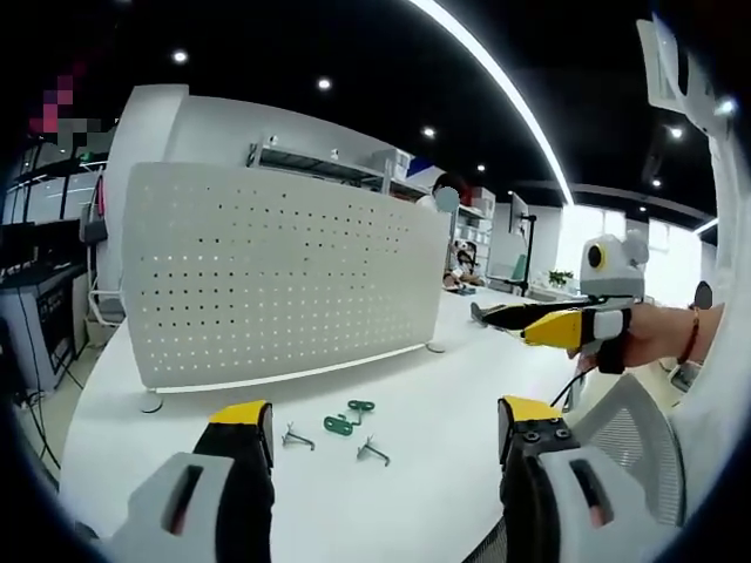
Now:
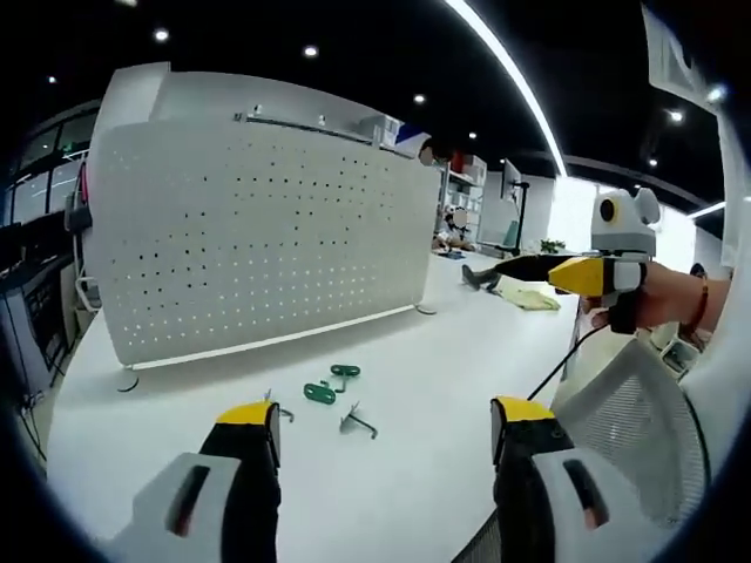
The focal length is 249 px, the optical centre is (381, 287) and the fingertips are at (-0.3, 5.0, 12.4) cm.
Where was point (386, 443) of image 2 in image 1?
[398, 472]
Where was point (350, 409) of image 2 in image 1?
[366, 440]
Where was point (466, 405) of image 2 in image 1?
[471, 437]
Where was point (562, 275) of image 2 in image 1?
[539, 331]
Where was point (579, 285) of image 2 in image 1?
[556, 339]
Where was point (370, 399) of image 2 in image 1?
[384, 432]
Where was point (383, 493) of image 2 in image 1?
[394, 514]
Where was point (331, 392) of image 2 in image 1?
[348, 424]
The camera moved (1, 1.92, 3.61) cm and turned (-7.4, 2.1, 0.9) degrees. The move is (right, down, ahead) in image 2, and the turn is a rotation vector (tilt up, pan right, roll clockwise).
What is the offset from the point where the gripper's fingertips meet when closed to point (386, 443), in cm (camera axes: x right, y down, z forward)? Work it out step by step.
Match in image 1: (398, 472)
Lens distortion: too large to triangulate
Depth ≈ 24.5 cm
Right of the camera ≈ 0.6 cm
Down from the camera ≈ 18.0 cm
From the fingertips = (right, down, depth) − fingertips = (0.6, 18.0, 24.5) − (-0.3, 5.0, 12.4) = (0.9, 13.0, 12.1) cm
Between the fingers? no
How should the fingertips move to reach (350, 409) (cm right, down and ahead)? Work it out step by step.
Match in image 1: (366, 440)
Lens distortion: too large to triangulate
Depth ≈ 29.5 cm
Right of the camera ≈ -4.0 cm
Down from the camera ≈ 15.9 cm
From the fingertips = (right, down, depth) − fingertips = (-4.0, 15.9, 29.5) − (-0.3, 5.0, 12.4) = (-3.7, 10.9, 17.1) cm
Between the fingers? no
